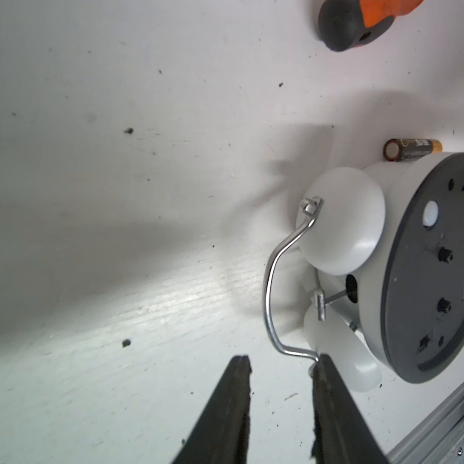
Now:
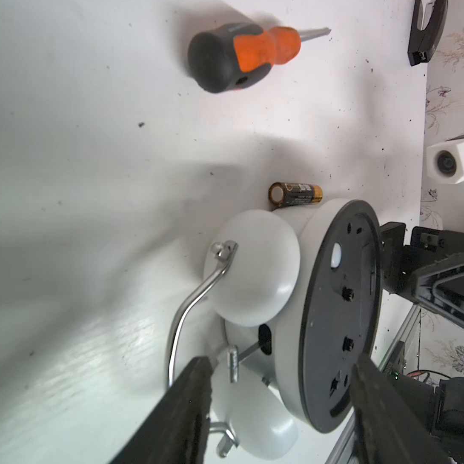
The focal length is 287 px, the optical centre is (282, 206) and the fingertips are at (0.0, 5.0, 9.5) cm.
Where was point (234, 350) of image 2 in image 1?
[321, 294]
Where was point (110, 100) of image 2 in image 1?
[259, 66]
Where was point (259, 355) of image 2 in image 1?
[346, 301]
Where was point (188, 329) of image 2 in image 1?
[281, 273]
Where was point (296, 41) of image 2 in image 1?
out of view
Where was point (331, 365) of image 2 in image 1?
[421, 322]
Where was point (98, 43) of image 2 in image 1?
[253, 21]
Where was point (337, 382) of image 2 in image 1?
[428, 340]
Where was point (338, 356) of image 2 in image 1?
[431, 315]
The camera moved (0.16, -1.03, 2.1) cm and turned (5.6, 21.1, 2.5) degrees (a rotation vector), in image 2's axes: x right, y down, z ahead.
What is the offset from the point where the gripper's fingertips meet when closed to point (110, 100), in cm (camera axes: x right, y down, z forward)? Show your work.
Same point in image 1: (259, 66)
Lens distortion: small
With the camera's turn undone = (259, 66) rotated by (-5.6, -21.1, -2.5) degrees = (141, 90)
Parallax in x = 141 - 110 = 31 px
Pixels from centre = 141 - 282 = -141 px
Depth = (focal length · move right - pixels from centre · move ahead) / parallax = (287 · 0.16 - (-141) · 2.1) / 31 = (45.92 - (-296.1)) / 31 = 342.02 / 31 = 11.0 cm
Right of the camera ≈ -6.6 cm
Down from the camera ≈ -3.8 cm
Offset = (right, down, depth) - fingertips = (-6.6, -3.8, 11.0) - (0.0, 5.0, 9.5) = (-6.6, -8.8, 1.5) cm
Is that point where the fingertips would close? no
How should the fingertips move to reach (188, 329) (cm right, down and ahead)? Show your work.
Same point in image 1: (281, 273)
Lens distortion: small, but non-square pixels can throw off triangulation
Depth by eye ≈ 13.7 cm
Right of the camera ≈ -4.5 cm
Down from the camera ≈ 5.5 cm
Offset = (right, down, depth) - fingertips = (-4.5, 5.5, 13.7) - (0.0, 5.0, 9.5) = (-4.5, 0.5, 4.2) cm
Is that point where the fingertips would close? no
